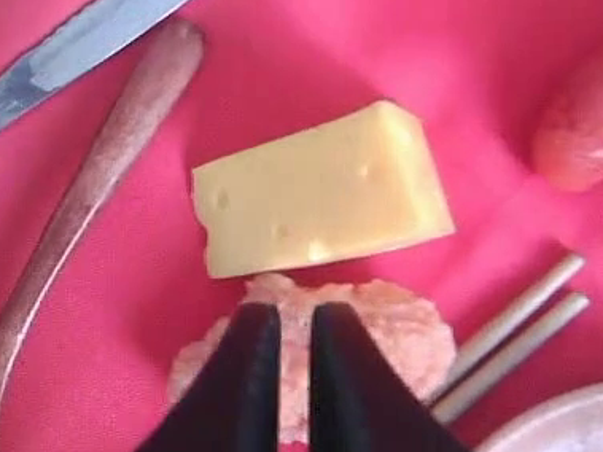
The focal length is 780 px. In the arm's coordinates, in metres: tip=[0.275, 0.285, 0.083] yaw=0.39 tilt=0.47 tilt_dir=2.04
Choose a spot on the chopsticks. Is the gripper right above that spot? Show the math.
Chopsticks: pixel (517, 304)
Going straight down, the gripper lands at: (303, 303)
Error right in the image ≈ 0.059 m
Error up in the image ≈ 0.002 m
Image right, in the arm's axes = (cos(yaw), sin(yaw)) = (cos(0.39), sin(0.39)) = (0.925, 0.380)
Image up, in the arm's axes = (-sin(yaw), cos(yaw)) = (-0.380, 0.925)
Move = error right × image right + error up × image up = 0.059 × (0.925, 0.380) + 0.002 × (-0.380, 0.925) = (0.054, 0.024) m
Goal = tip + move = (0.275, 0.285) + (0.054, 0.024) = (0.329, 0.309) m
Distance to move = √(0.054² + 0.024²) = 0.059 m
Lined up (within 0.02 m)? 0.059 ≥ 0.02, so no
